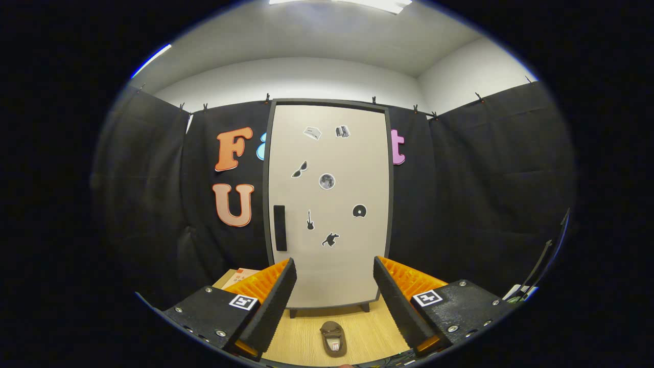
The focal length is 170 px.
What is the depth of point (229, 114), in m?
0.904
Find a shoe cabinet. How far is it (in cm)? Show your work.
Location: (329, 204)
Edges: (263, 204), (392, 204)
Apparent size = 392 - 263 = 129 px
True size ≈ 37.1 cm
Distance from the camera = focal length × true size / apparent size = 170 × 37.1 / 129 = 48.9 cm
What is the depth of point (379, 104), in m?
1.126
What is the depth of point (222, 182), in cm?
89.3
